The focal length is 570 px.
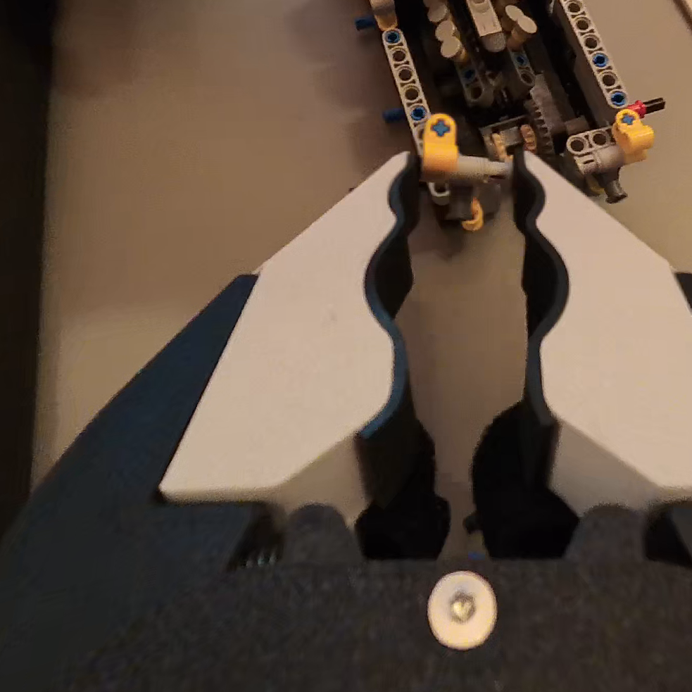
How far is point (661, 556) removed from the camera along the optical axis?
2.54 inches

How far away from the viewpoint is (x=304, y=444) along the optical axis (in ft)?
0.245

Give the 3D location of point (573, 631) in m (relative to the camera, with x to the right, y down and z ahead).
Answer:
(0.020, 0.024, 0.052)

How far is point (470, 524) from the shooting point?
0.613 feet

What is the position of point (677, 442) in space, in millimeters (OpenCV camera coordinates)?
(40, 12, 65)

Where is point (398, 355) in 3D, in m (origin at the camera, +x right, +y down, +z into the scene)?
(0.008, 0.001, 0.082)

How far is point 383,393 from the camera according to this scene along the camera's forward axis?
0.255 ft

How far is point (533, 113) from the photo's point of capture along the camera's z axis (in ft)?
0.594

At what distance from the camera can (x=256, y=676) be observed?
0.055 meters

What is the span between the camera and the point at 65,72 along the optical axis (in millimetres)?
255

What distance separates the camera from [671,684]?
0.156 feet

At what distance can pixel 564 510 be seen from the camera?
0.605 ft
